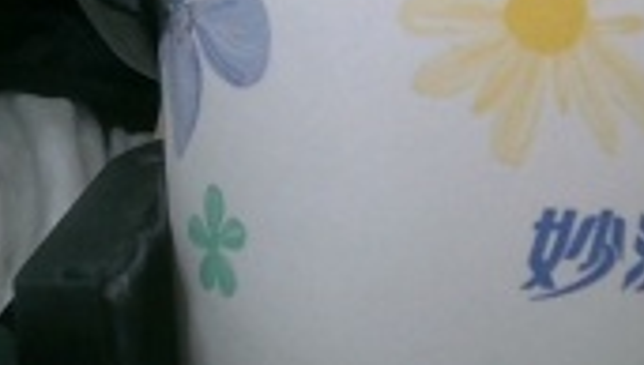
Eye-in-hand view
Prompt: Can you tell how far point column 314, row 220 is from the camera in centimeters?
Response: 6.7cm

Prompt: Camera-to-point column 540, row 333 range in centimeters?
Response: 6.6cm

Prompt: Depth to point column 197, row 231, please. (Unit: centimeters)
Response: 7.4cm

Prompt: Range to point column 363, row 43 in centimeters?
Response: 6.4cm

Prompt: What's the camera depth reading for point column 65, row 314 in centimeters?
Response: 6.7cm

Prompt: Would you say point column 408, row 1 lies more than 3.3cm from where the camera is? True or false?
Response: True

